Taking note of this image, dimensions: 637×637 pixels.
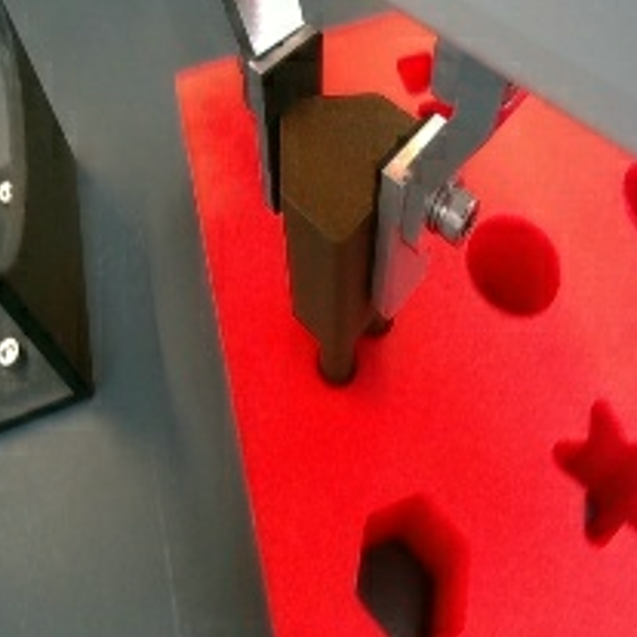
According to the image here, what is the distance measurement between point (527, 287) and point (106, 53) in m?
0.278

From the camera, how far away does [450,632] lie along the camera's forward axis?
0.496 feet

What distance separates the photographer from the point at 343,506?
149mm

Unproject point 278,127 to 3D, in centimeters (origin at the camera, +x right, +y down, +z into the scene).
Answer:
(-1.2, -4.1, 13.9)

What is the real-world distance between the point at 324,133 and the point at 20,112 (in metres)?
0.154

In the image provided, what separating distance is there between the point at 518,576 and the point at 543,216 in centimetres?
10.7

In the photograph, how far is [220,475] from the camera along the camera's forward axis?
205mm

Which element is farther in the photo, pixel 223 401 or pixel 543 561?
pixel 223 401

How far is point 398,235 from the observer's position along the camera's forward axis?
121mm

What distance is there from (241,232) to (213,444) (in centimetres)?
7.2

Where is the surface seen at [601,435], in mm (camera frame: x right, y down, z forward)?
(99, 31, 167)

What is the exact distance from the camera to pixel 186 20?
325 mm

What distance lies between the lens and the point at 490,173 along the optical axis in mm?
202

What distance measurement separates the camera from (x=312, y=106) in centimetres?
13.4

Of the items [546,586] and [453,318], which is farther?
[453,318]

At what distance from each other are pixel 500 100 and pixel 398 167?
1.02 inches

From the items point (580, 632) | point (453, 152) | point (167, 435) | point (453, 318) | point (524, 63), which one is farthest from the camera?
point (167, 435)

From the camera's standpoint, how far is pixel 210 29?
32.1 centimetres

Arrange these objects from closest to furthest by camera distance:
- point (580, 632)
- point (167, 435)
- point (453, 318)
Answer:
1. point (580, 632)
2. point (453, 318)
3. point (167, 435)

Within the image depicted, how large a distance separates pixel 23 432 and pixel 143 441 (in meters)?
0.055

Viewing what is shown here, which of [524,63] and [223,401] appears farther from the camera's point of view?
[223,401]

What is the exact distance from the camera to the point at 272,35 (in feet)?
0.423

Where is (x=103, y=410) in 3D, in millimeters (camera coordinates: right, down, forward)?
(-98, 31, 216)
